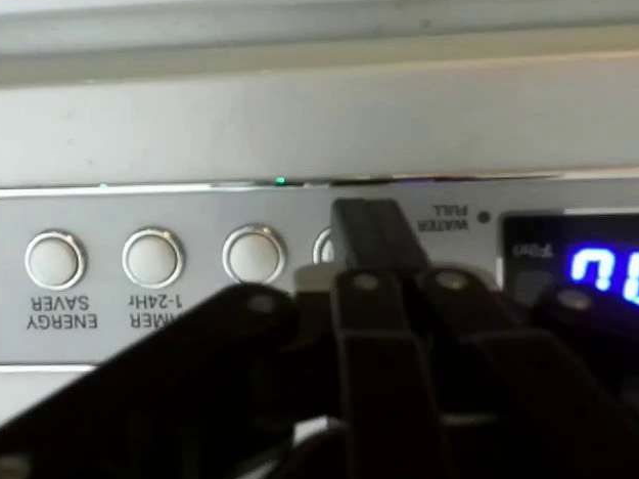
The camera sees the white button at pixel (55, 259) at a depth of 19.2 cm.
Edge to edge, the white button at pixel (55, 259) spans 1.6 cm.
